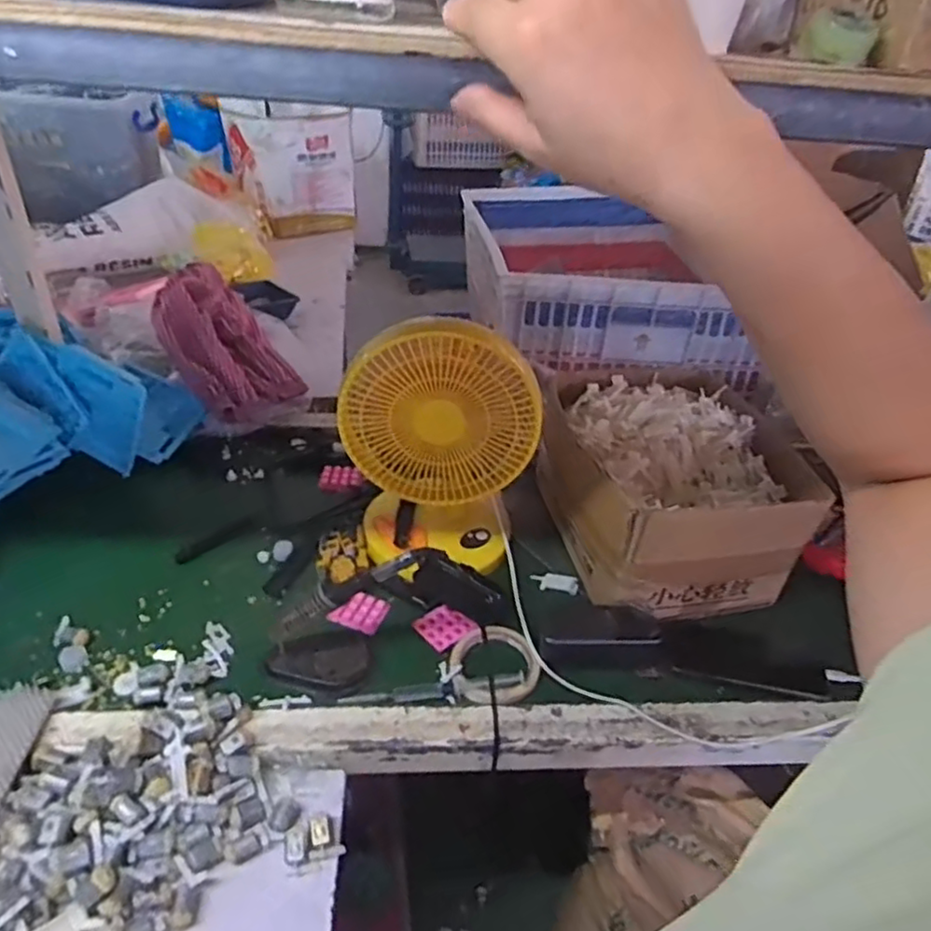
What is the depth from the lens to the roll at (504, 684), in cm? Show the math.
Opposite edges: (441, 677), (540, 677)
Real span across the view ≈ 10.8 cm
Span in the image = 540 - 441 = 99 px
Focal length ≈ 670 px
Distance = focal length × real span / span in the image = 670 × 10.8 / 99 = 73.1 cm
